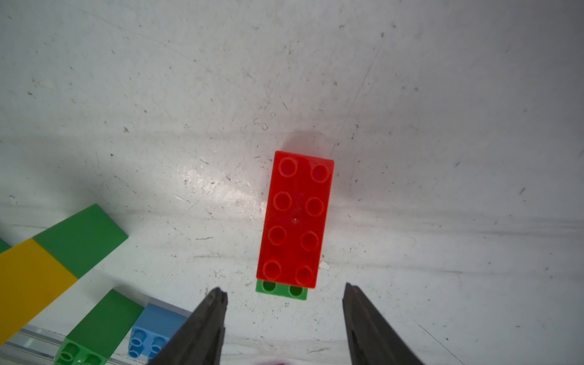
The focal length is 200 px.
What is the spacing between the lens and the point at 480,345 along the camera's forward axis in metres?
0.17

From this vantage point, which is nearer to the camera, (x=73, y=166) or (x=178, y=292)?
(x=73, y=166)

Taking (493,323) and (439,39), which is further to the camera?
(493,323)

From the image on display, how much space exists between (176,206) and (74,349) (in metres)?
0.12

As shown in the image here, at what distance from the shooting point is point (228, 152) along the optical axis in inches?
4.97

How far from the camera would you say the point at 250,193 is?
13.5 centimetres

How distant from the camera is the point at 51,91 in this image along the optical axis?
0.12 m

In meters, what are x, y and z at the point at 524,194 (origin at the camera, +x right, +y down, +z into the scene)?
(0.148, 0.007, 0.126)

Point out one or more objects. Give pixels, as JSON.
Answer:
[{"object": "green base cube", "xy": [281, 291]}]

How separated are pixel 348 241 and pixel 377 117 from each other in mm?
79

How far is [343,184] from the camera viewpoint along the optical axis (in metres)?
0.13

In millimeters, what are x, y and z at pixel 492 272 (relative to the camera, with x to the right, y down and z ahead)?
(149, 60, 146)

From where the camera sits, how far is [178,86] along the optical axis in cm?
11.5

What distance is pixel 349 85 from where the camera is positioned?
11.0cm

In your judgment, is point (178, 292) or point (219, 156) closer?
point (219, 156)

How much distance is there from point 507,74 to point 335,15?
0.305 ft

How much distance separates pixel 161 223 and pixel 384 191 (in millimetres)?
153

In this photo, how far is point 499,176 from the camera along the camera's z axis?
0.12 meters
